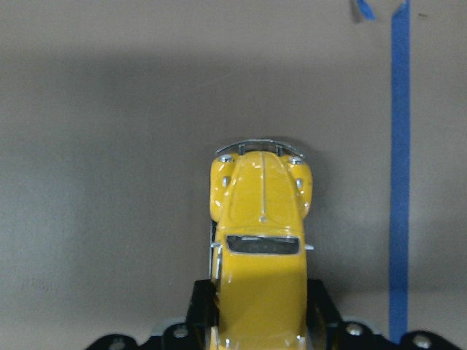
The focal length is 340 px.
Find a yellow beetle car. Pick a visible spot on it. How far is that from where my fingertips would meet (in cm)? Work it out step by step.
Where the fingertips would meet: at (261, 297), depth ≈ 16.0 cm
Yellow beetle car: at (261, 182), depth ≈ 15.1 cm
Forward = object depth − fingertip depth = 15.1 − 16.0 = -0.9 cm
Right of the fingertips ≈ -0.1 cm
Down from the fingertips ≈ -5.5 cm
Straight-line distance = √(forward² + right² + down²) = √((-0.9)² + (-0.1)² + (-5.5)²) = 5.6 cm
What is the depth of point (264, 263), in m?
0.14
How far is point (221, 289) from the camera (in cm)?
13.5
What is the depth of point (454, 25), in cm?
18.3
